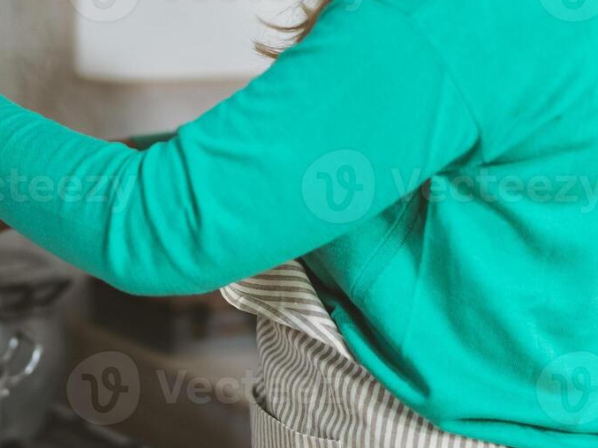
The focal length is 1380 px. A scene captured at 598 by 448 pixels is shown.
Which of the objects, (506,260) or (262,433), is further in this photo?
(262,433)

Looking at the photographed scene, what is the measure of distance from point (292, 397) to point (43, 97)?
2.45ft

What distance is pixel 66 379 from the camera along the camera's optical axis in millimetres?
1591

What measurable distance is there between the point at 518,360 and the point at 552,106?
0.16 meters

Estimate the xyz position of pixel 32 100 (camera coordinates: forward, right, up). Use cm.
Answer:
(158, -31, 14)

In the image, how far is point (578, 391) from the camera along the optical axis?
86 cm

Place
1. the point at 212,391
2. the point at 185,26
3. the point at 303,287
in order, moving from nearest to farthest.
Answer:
the point at 303,287 < the point at 212,391 < the point at 185,26

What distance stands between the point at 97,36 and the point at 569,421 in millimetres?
920

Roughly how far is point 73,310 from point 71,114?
24 cm

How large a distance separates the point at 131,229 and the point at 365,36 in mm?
165

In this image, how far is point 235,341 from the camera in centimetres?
159

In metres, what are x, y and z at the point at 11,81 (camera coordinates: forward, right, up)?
(1.56, -0.33, 0.16)

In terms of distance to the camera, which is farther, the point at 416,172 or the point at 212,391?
the point at 212,391

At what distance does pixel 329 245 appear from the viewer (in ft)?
2.81

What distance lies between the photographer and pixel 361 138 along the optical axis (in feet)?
2.39

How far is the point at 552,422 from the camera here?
87 centimetres

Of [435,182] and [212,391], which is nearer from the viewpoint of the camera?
[435,182]

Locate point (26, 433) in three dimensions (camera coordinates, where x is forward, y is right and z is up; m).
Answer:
(1.44, -0.29, -0.22)

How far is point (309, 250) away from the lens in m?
0.77

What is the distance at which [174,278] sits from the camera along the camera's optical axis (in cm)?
76

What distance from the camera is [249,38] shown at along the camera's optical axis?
1736 mm

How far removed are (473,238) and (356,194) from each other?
0.33ft

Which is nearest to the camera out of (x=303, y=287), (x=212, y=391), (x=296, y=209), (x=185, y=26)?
(x=296, y=209)
